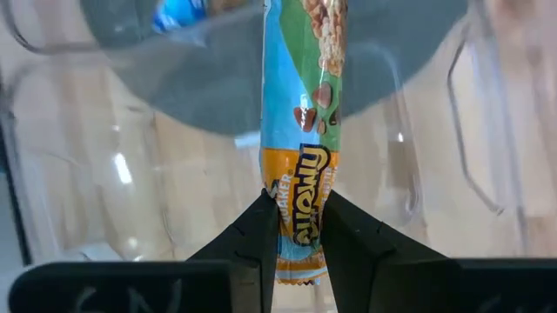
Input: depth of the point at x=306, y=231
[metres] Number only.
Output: 0.093
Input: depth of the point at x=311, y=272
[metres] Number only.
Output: 0.097
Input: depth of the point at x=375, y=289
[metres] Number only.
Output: 0.061
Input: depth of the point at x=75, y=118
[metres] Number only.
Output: 0.290
